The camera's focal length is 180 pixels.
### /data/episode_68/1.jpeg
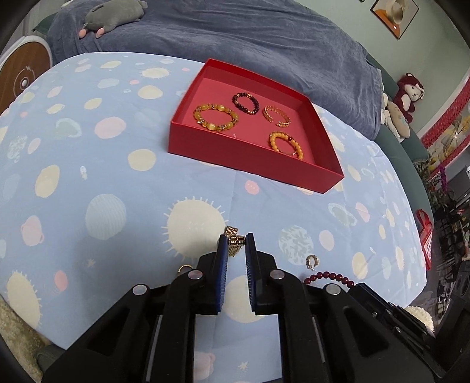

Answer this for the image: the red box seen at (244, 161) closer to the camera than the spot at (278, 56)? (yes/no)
Yes
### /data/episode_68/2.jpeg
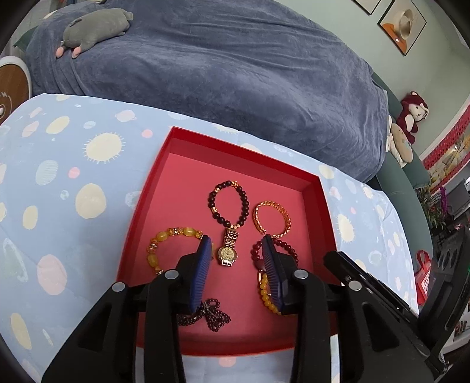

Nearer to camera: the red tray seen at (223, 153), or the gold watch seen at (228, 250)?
gold watch
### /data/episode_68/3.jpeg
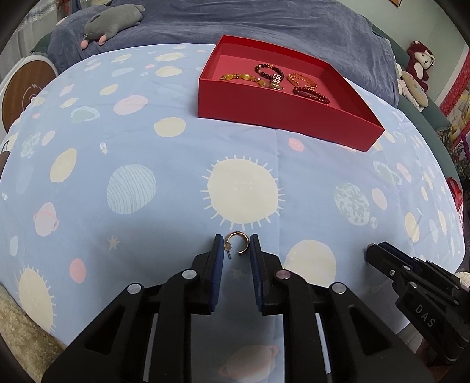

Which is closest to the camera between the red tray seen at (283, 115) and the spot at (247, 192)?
spot at (247, 192)
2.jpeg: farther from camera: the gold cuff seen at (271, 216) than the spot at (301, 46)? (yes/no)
No
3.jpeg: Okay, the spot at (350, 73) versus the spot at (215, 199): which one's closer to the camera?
spot at (215, 199)
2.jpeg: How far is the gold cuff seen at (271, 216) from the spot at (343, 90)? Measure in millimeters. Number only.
1176
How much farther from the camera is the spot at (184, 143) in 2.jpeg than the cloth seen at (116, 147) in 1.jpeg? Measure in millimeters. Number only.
51
